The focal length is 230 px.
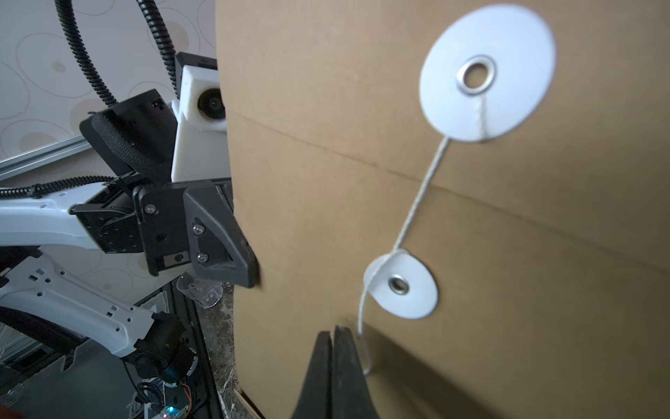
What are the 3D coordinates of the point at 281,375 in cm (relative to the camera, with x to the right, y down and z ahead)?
(-3.6, 10.8, 16.2)

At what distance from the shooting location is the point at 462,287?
0.07 metres

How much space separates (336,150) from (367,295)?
54 millimetres

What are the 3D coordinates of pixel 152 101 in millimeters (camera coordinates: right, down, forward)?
(-163, -89, 210)

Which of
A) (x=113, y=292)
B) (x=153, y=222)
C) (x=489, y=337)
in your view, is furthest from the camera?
(x=113, y=292)

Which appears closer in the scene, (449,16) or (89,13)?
(449,16)

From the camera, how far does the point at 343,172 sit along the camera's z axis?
0.08 metres

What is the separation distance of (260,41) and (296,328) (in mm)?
129

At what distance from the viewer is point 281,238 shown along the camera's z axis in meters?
0.12

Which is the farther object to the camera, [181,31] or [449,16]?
[181,31]

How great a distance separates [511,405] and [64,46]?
788mm

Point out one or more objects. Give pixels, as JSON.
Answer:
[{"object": "white string", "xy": [420, 191]}]

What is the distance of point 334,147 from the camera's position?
82mm

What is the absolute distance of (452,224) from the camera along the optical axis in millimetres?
66

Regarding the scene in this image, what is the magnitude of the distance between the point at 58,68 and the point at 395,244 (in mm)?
742

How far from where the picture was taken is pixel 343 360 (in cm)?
7.5

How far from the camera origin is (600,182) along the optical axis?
0.05 meters

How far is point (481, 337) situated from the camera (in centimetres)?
7.1
